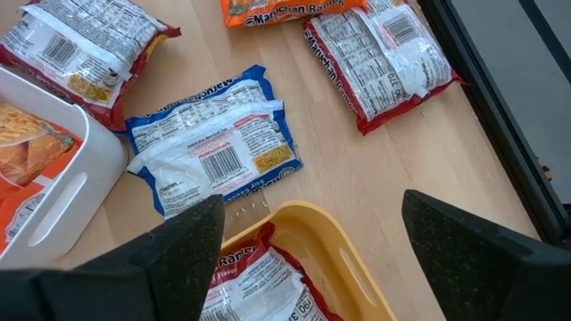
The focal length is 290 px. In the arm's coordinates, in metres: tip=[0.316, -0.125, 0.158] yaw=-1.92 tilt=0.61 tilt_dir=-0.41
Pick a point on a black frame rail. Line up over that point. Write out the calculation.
Black frame rail: at (500, 106)
Going straight down, the gripper lands at: (290, 223)
Gap right in the picture ≈ 0.216 m
Gap up in the picture ≈ 0.118 m
Picture right, in the arm's axes = (cos(yaw), sin(yaw)) = (cos(-1.92), sin(-1.92)) = (-0.342, -0.940)
Picture up, in the arm's axes = (-sin(yaw), cos(yaw)) = (0.940, -0.342)
Move = gap right × picture right + gap up × picture up = 0.216 × (-0.342, -0.940) + 0.118 × (0.940, -0.342) = (0.037, -0.243) m
Goal = tip + move = (0.316, -0.125) + (0.037, -0.243) = (0.353, -0.368) m
Length of the move = √(0.037² + (-0.243)²) = 0.246 m
Lined up already (within 0.02 m)? 0.246 ≥ 0.02, so no
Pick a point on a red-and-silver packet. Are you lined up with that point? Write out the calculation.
Red-and-silver packet: at (254, 285)
Going straight down, the gripper lands at: (290, 223)
Gap right in the picture ≈ -0.027 m
Gap up in the picture ≈ -0.047 m
Picture right, in the arm's axes = (cos(yaw), sin(yaw)) = (cos(-1.92), sin(-1.92)) = (-0.342, -0.940)
Picture up, in the arm's axes = (-sin(yaw), cos(yaw)) = (0.940, -0.342)
Move = gap right × picture right + gap up × picture up = -0.027 × (-0.342, -0.940) + (-0.047) × (0.940, -0.342) = (-0.035, 0.041) m
Goal = tip + move = (0.316, -0.125) + (-0.035, 0.041) = (0.281, -0.084) m
Length of the move = √((-0.035)² + 0.041²) = 0.054 m
Lined up (within 0.02 m)? 0.054 ≥ 0.02, so no
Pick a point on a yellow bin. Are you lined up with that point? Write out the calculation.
Yellow bin: at (335, 245)
Going straight down, the gripper lands at: (290, 223)
Gap right in the picture ≈ 0.034 m
Gap up in the picture ≈ -0.017 m
Picture right, in the arm's axes = (cos(yaw), sin(yaw)) = (cos(-1.92), sin(-1.92)) = (-0.342, -0.940)
Picture up, in the arm's axes = (-sin(yaw), cos(yaw)) = (0.940, -0.342)
Move = gap right × picture right + gap up × picture up = 0.034 × (-0.342, -0.940) + (-0.017) × (0.940, -0.342) = (-0.028, -0.026) m
Goal = tip + move = (0.316, -0.125) + (-0.028, -0.026) = (0.288, -0.151) m
Length of the move = √((-0.028)² + (-0.026)²) = 0.038 m
Lined up (within 0.02 m)? 0.038 ≥ 0.02, so no
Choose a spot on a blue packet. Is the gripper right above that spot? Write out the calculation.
Blue packet: at (214, 146)
Going straight down, the gripper lands at: (290, 223)
Gap right in the picture ≈ -0.064 m
Gap up in the picture ≈ 0.063 m
Picture right, in the arm's axes = (cos(yaw), sin(yaw)) = (cos(-1.92), sin(-1.92)) = (-0.342, -0.940)
Picture up, in the arm's axes = (-sin(yaw), cos(yaw)) = (0.940, -0.342)
Move = gap right × picture right + gap up × picture up = -0.064 × (-0.342, -0.940) + 0.063 × (0.940, -0.342) = (0.081, 0.039) m
Goal = tip + move = (0.316, -0.125) + (0.081, 0.039) = (0.397, -0.086) m
Length of the move = √(0.081² + 0.039²) = 0.090 m
Lined up (within 0.02 m)? 0.090 ≥ 0.02, so no
